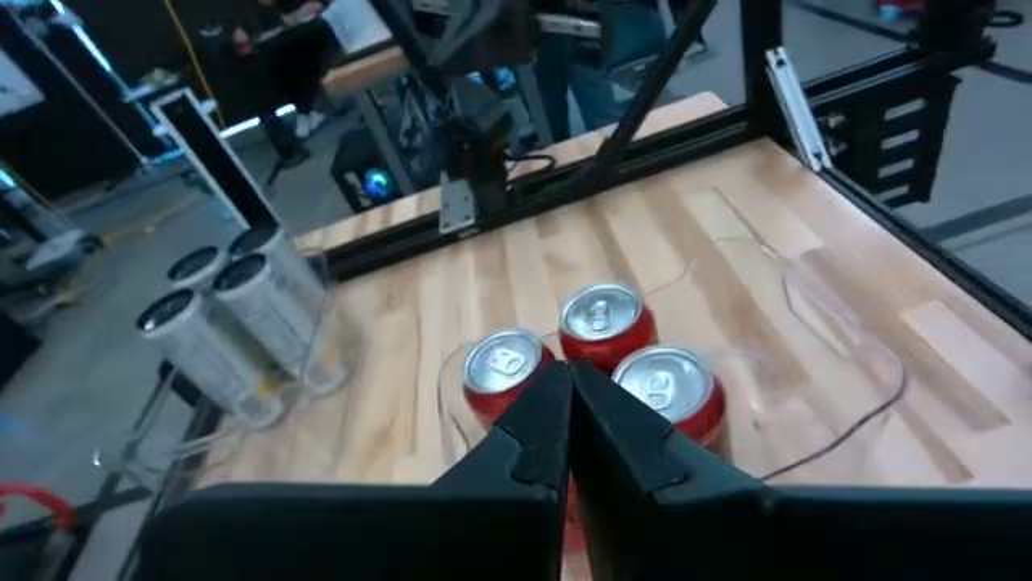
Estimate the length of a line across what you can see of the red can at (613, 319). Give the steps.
Physical span ≈ 6.0 cm
Opposite edges: (563, 352), (642, 301)
Span in pixels = √((642 − 563)² + (352 − 301)²) = 94 px
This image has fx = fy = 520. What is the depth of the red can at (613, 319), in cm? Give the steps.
Depth = focal length × physical span ÷ span in pixels = 520 × 6.0 ÷ 94 = 33.2 cm
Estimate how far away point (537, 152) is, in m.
0.804
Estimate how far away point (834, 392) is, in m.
0.386
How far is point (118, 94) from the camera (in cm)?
378.7
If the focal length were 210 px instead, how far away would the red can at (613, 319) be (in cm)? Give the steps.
Depth = focal length × physical span ÷ span in pixels = 210 × 6.0 ÷ 94 = 13.4 cm
